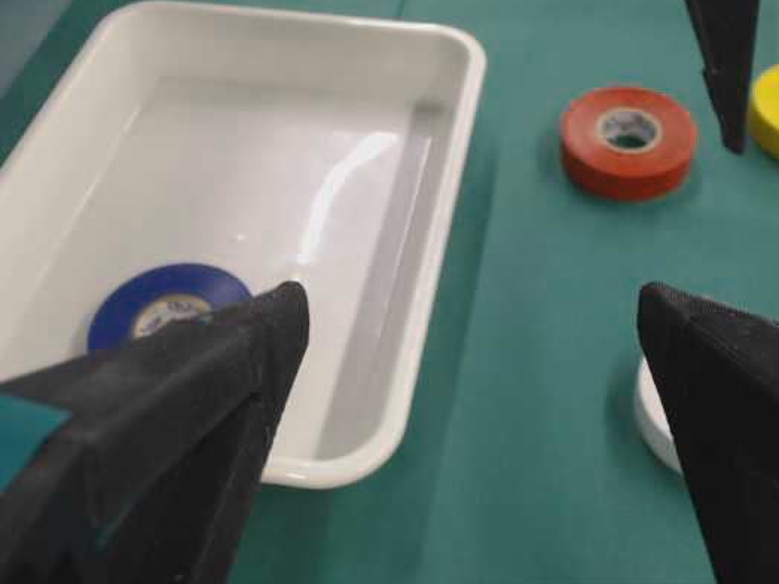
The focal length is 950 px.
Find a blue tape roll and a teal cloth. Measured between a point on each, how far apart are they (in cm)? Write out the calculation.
Blue tape roll: at (180, 292), depth ≈ 44.2 cm
Teal cloth: at (524, 482), depth ≈ 40.4 cm
Difference in the image plane ≈ 17.7 cm
Depth difference = 44.2 − 40.4 = 3.8 cm
Distance = √(difference in the image plane² + depth difference²) = √(17.7² + 3.8²) = 18.1 cm
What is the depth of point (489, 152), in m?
0.538
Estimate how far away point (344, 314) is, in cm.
46.1
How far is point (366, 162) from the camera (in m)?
0.530
